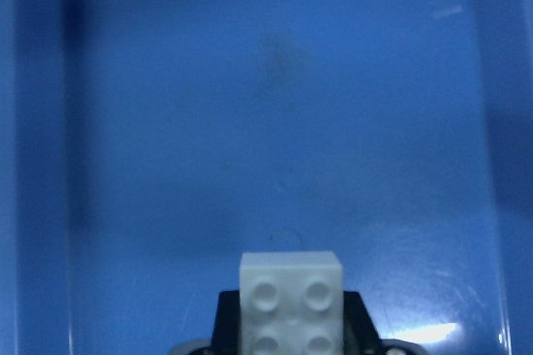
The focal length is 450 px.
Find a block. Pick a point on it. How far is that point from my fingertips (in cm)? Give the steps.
Where the fingertips would meet: at (293, 314), depth ≈ 16.0 cm
Block: at (289, 291), depth ≈ 13.9 cm
Ahead = object depth - fingertip depth = 13.9 - 16.0 = -2.1 cm
Right of the fingertips ≈ -0.3 cm
Down from the fingertips ≈ -1.5 cm
Total distance = √(ahead² + right² + down²) = √((-2.1)² + (-0.3)² + (-1.5)²) = 2.6 cm
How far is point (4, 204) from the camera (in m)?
0.197
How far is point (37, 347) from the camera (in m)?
0.202
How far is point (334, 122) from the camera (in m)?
0.232
